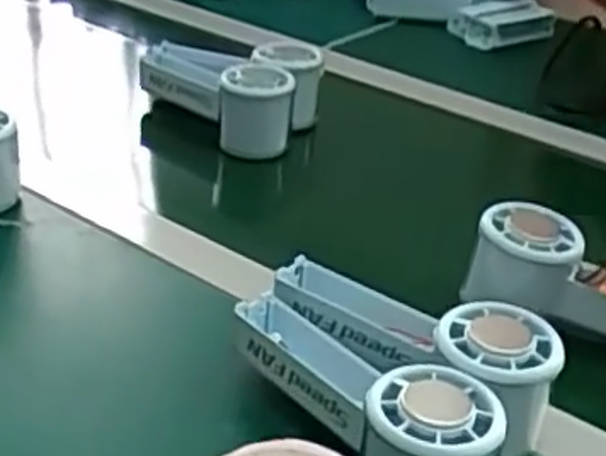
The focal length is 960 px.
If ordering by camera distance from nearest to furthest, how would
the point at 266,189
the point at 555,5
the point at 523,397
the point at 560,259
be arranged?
the point at 523,397 → the point at 560,259 → the point at 266,189 → the point at 555,5

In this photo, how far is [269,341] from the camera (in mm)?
468

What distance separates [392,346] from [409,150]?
1.541 ft

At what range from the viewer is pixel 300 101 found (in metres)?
0.766

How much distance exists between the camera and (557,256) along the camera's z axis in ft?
1.763

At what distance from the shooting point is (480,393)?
1.383ft

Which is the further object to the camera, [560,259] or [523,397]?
[560,259]

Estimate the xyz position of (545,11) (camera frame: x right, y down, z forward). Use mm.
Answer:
(252, -227, 1032)

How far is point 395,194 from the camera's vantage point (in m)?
0.993

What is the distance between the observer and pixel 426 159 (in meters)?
0.927

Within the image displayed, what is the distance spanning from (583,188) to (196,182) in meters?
0.316

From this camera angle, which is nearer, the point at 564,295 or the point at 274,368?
the point at 274,368

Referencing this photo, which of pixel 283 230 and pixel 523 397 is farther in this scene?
pixel 283 230

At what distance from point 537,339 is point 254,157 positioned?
341mm

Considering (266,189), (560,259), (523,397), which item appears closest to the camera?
(523,397)

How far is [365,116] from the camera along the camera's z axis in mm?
929

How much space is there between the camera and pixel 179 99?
78.1 centimetres

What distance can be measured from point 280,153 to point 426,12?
38.5 centimetres

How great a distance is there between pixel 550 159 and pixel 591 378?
0.906 ft

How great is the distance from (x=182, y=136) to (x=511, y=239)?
0.333 metres

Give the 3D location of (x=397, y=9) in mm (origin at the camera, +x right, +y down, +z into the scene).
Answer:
(103, -241, 1075)

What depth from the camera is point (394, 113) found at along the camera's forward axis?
89.6 centimetres

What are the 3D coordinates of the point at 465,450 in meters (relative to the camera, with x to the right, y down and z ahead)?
(0.065, 0.089, 0.390)
